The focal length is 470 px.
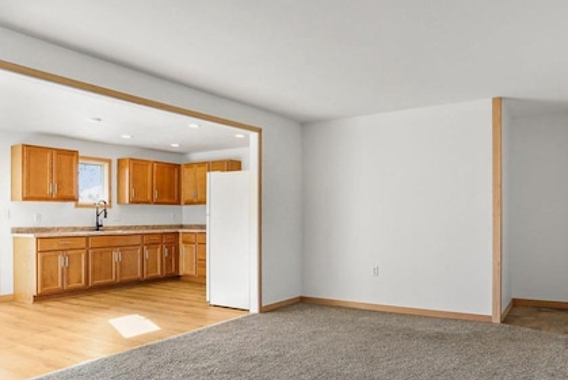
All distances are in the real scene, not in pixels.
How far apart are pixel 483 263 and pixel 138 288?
530cm

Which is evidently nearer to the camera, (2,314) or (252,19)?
(252,19)

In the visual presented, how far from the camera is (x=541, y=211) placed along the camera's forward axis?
5.55 m

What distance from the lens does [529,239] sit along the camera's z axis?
562 cm

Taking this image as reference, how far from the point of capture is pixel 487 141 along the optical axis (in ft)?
15.8

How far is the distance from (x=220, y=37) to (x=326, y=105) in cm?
211

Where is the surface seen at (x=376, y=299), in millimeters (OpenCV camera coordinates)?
(1119, 1320, 5497)

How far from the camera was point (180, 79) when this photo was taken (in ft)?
14.2

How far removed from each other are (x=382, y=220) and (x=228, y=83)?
2.42 m

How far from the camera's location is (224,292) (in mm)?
5914

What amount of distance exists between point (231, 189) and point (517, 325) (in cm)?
366

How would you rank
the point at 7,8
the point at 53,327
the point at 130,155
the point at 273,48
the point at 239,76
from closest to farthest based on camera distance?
the point at 7,8 < the point at 273,48 < the point at 239,76 < the point at 53,327 < the point at 130,155

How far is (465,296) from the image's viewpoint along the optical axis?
487 cm

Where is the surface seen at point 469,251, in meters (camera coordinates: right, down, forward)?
(2.02, 0.67, 4.87)

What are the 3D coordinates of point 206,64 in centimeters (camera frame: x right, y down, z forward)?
(-61, -101, 389)

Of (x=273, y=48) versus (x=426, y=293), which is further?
(x=426, y=293)

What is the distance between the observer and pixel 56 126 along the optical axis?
652cm

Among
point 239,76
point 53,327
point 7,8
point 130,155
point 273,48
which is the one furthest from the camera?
point 130,155

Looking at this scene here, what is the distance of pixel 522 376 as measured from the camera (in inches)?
120

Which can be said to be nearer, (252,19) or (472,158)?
(252,19)

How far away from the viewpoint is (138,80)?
413cm

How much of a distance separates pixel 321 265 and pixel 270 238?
835 mm

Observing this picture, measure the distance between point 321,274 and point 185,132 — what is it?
9.06 ft
